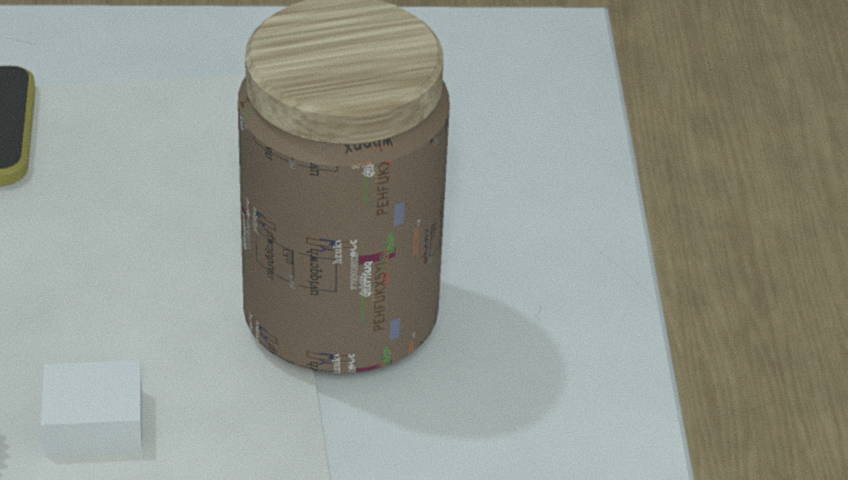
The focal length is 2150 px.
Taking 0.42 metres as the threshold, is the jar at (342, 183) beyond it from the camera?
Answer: yes
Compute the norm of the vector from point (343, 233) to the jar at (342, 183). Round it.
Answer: 0.02 metres
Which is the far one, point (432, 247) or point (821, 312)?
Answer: point (821, 312)
